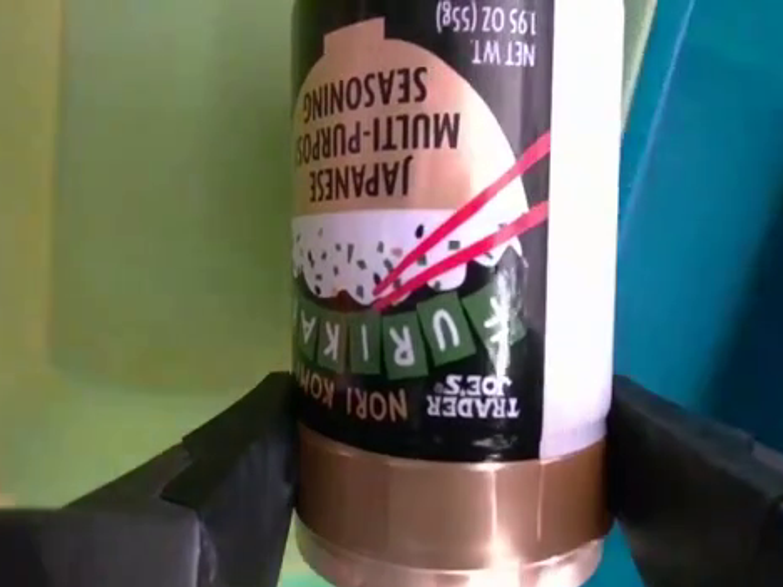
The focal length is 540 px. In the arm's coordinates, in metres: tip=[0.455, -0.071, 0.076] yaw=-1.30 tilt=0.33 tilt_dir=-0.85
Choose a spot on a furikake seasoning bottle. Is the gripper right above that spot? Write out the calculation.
Furikake seasoning bottle: pixel (450, 218)
Going straight down, the gripper lands at: (449, 396)
Offset right in the image ≈ -0.010 m
Offset up in the image ≈ 0.037 m
Image right, in the arm's axes = (cos(yaw), sin(yaw)) = (cos(-1.30), sin(-1.30)) = (0.267, -0.964)
Image up, in the arm's axes = (-sin(yaw), cos(yaw)) = (0.964, 0.267)
Move = offset right × image right + offset up × image up = -0.010 × (0.267, -0.964) + 0.037 × (0.964, 0.267) = (0.033, 0.020) m
Goal = tip + move = (0.455, -0.071) + (0.033, 0.020) = (0.488, -0.051) m
Distance to move = √(0.033² + 0.020²) = 0.039 m
Lined up (within 0.02 m)? 0.039 ≥ 0.02, so no
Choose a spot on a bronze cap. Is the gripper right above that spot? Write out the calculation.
Bronze cap: pixel (439, 512)
Going straight down, the gripper lands at: (449, 396)
Offset right in the image ≈ -0.014 m
Offset up in the image ≈ -0.004 m
Image right, in the arm's axes = (cos(yaw), sin(yaw)) = (cos(-1.30), sin(-1.30)) = (0.267, -0.964)
Image up, in the arm's axes = (-sin(yaw), cos(yaw)) = (0.964, 0.267)
Move = offset right × image right + offset up × image up = -0.014 × (0.267, -0.964) + (-0.004) × (0.964, 0.267) = (-0.008, 0.012) m
Goal = tip + move = (0.455, -0.071) + (-0.008, 0.012) = (0.447, -0.059) m
Distance to move = √((-0.008)² + 0.012²) = 0.014 m
Lined up (within 0.02 m)? 0.014 < 0.02, so yes
